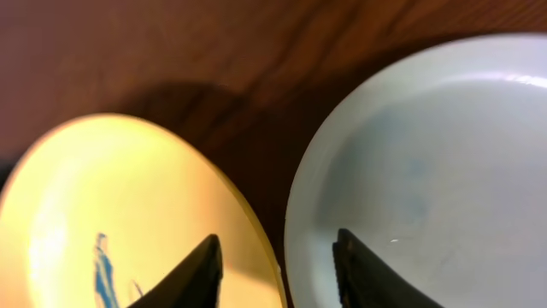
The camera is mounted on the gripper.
The distance from the fingertips to the pale plate @ (428, 162) is nine centimetres.
